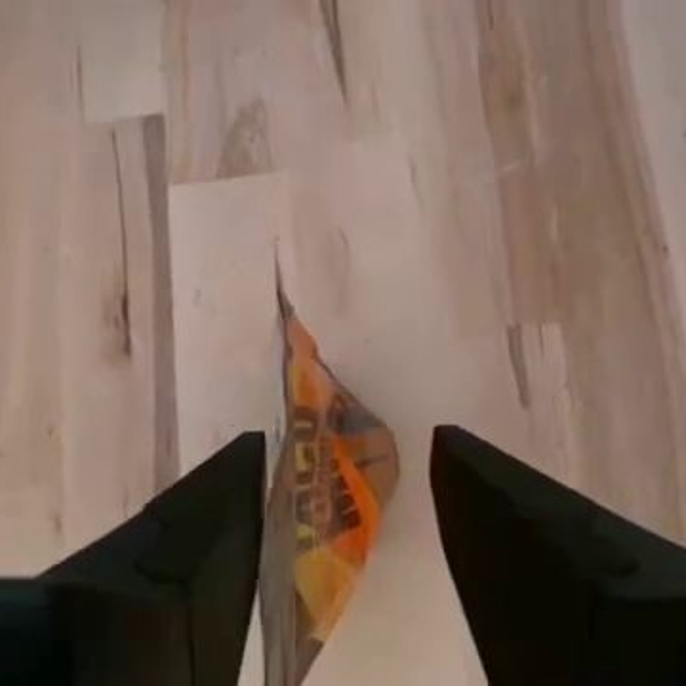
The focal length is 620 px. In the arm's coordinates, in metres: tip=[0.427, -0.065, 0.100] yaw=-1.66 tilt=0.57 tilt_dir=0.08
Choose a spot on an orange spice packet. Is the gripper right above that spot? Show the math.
Orange spice packet: pixel (336, 473)
Spot straight below the gripper: (362, 466)
Gap right in the picture ~ -0.007 m
Gap up in the picture ~ -0.003 m
Picture right, in the arm's axes = (cos(yaw), sin(yaw)) = (cos(-1.66), sin(-1.66)) = (-0.089, -0.996)
Picture up, in the arm's axes = (-sin(yaw), cos(yaw)) = (0.996, -0.089)
Move = gap right * picture right + gap up * picture up = -0.007 * (-0.089, -0.996) + (-0.003) * (0.996, -0.089) = (-0.002, 0.007) m
New position = tip + move = (0.427, -0.065) + (-0.002, 0.007) = (0.425, -0.058) m
Length of the move = sqrt((-0.002)**2 + 0.007**2) = 0.007 m
Lined up (within 0.02 m)? 0.007 < 0.02, so yes
